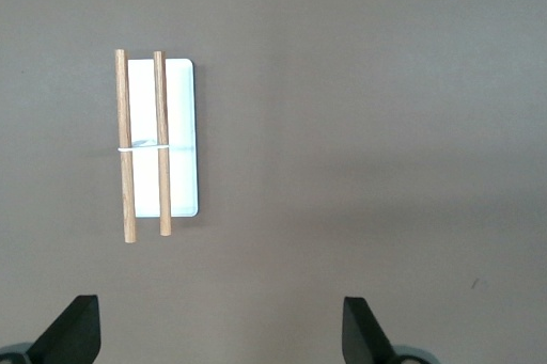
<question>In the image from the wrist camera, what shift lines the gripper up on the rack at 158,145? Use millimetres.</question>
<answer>108mm to the left and 55mm up in the gripper's own frame.</answer>
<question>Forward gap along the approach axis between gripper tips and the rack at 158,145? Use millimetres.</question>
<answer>395mm.</answer>
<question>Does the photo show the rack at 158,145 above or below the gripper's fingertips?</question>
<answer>In the photo, the rack at 158,145 is above the gripper's fingertips.</answer>
